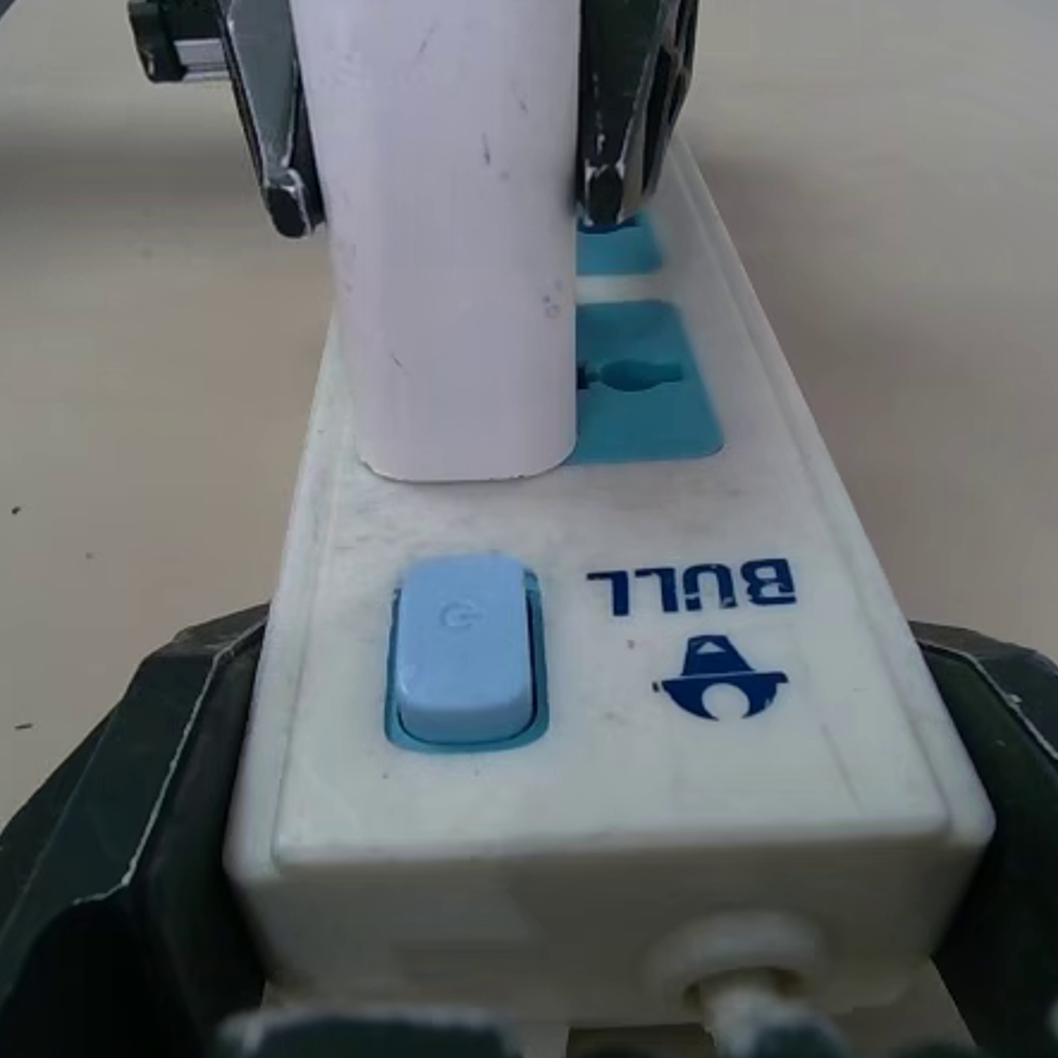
<question>What is the Euclidean distance between the power strip at (743, 789) and the blue switch at (464, 634)? Report lengths in millimetres.</question>
<answer>About 24 mm.</answer>
<question>Determine the physical width of the blue switch at (464, 634). Report lengths in millimetres.</question>
<answer>About 11 mm.</answer>
<question>How far away from the viewer does the power strip at (743, 789) sit? Report lengths in millimetres.</question>
<answer>About 67 mm.</answer>
